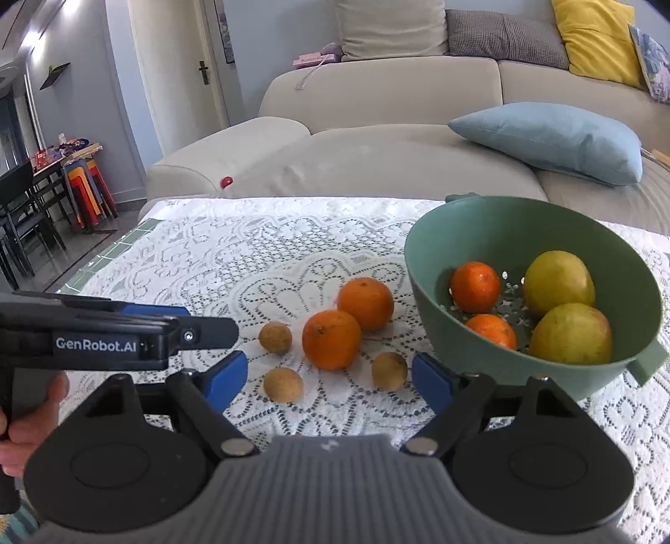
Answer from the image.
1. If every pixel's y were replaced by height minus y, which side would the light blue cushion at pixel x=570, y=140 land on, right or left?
right
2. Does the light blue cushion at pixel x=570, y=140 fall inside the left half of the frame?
no
